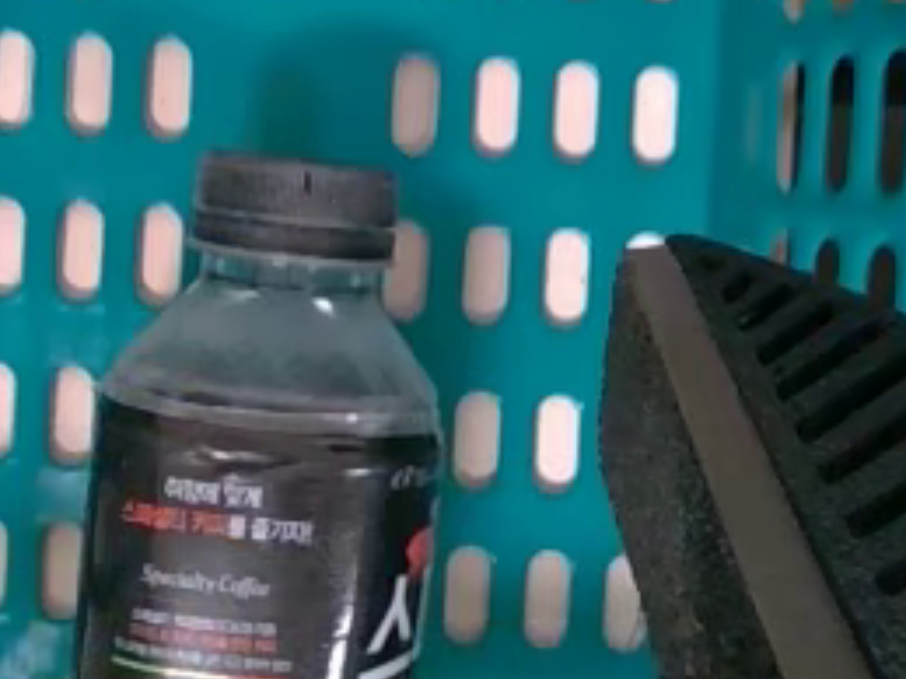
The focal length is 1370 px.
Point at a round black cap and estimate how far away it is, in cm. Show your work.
Location: (257, 204)
Edges: (194, 196), (392, 219)
Span in the image = √((392 - 194)² + (219 - 196)²) = 199 px
Physical span ≈ 3.8 cm
Depth = focal length × physical span / span in the image = 1370 × 3.8 / 199 = 26.2 cm
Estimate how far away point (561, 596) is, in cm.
30.9
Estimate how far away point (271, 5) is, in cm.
31.1
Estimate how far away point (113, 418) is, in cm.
25.0
